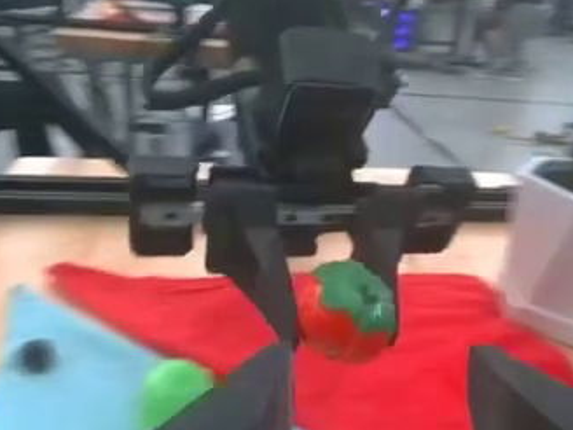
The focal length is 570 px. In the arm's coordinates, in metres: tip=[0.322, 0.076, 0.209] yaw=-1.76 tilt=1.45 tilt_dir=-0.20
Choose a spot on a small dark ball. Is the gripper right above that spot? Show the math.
Small dark ball: at (35, 353)
Going straight down, the gripper lands: below the picture
Gap right in the picture: about -0.211 m
Gap up in the picture: about 0.258 m
Picture right, in the arm's axes = (cos(yaw), sin(yaw)) = (cos(-1.76), sin(-1.76)) = (-0.188, -0.982)
Picture up, in the arm's axes = (-sin(yaw), cos(yaw)) = (0.982, -0.188)
Move = gap right * picture right + gap up * picture up = -0.211 * (-0.188, -0.982) + 0.258 * (0.982, -0.188) = (0.293, 0.159) m
New position = tip + move = (0.322, 0.076) + (0.293, 0.159) = (0.615, 0.235) m
Length of the move = sqrt(0.293^2 + 0.159^2) = 0.333 m
Lined up (within 0.02 m)? 0.333 >= 0.02, so no
